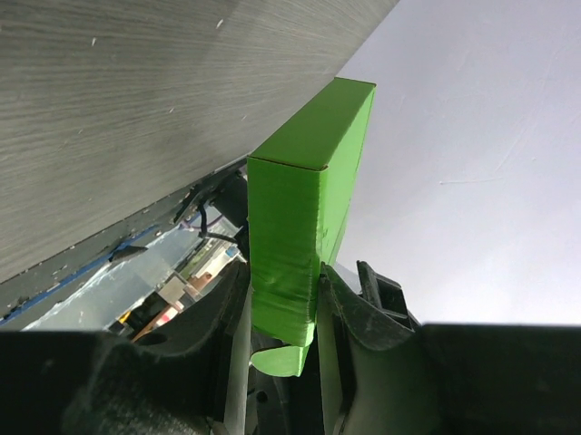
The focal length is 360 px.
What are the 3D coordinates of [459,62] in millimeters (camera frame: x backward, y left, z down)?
(-630, -300, -280)

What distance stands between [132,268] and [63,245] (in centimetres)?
26.2

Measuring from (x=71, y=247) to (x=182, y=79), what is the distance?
15.6cm

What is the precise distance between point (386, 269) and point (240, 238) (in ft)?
1.462

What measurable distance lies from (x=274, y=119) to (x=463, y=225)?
0.458 m

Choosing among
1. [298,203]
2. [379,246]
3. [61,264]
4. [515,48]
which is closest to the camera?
[298,203]

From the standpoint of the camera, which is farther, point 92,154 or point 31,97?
point 92,154

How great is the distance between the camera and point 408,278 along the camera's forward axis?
82.4cm

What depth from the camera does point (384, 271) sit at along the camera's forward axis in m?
0.832

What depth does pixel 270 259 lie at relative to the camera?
12.6 centimetres

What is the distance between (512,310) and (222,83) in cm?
80.2

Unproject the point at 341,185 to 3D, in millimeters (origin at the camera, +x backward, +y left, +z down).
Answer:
(-152, -21, -15)

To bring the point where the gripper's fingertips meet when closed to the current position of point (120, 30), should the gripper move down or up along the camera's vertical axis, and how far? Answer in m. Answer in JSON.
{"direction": "up", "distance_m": 0.091}

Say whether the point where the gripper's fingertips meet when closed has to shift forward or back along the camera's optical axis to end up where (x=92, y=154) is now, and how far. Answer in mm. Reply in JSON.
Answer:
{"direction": "forward", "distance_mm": 38}

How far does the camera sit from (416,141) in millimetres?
703

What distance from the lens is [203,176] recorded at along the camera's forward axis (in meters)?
0.437

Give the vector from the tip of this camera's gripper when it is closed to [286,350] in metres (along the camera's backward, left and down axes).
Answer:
(-0.009, -0.001, 0.040)

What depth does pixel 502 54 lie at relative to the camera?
24.00 inches

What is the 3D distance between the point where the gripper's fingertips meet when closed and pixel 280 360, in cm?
5.1

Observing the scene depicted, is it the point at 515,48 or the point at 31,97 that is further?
the point at 515,48

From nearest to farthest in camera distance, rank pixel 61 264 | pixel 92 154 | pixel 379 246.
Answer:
pixel 92 154, pixel 61 264, pixel 379 246

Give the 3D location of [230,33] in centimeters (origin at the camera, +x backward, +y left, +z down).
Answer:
(-21.0, 3.6, -11.1)

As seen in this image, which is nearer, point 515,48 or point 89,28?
point 89,28

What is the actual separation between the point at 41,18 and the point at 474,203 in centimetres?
75.4

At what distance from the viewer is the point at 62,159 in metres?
0.168

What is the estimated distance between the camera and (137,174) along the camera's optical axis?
0.262 metres

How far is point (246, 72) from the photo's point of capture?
28.5cm
